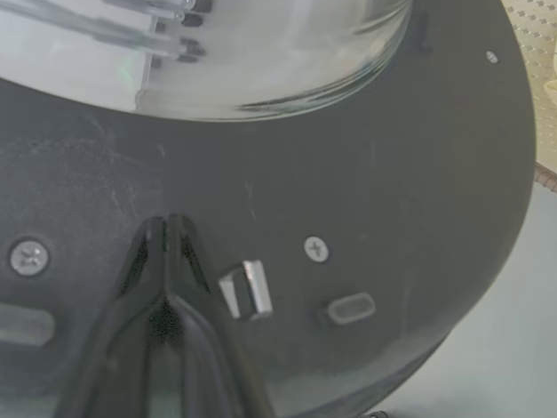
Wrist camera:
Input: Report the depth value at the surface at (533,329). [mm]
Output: Depth: 509 mm.
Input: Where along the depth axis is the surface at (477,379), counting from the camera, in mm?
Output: 545 mm.
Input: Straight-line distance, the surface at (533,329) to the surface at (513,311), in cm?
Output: Around 2.2 cm, point to point.
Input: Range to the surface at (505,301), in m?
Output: That's 0.529 m.
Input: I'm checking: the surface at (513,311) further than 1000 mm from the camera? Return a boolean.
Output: False
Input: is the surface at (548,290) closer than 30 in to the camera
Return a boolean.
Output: True
